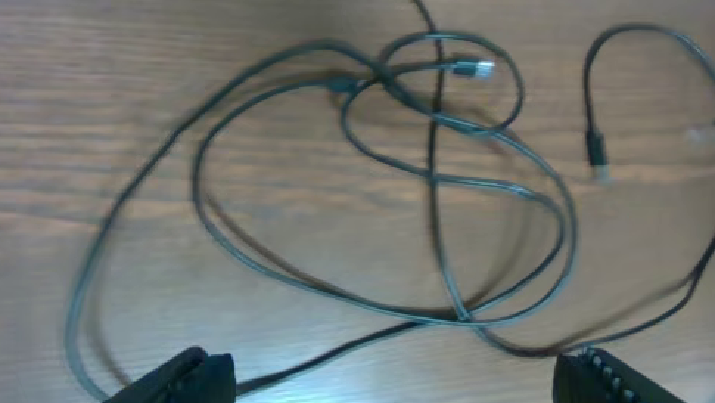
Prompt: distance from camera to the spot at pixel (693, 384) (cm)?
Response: I'd say 39.0 centimetres.

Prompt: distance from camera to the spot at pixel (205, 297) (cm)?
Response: I'd say 32.4 centimetres.

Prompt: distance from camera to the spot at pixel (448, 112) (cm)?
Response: I'd say 37.3 centimetres.

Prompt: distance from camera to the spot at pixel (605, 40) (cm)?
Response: I'd say 41.0 centimetres.

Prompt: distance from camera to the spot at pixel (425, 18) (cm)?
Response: I'd say 37.8 centimetres.

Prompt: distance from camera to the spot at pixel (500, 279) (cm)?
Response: I'd say 36.6 centimetres.

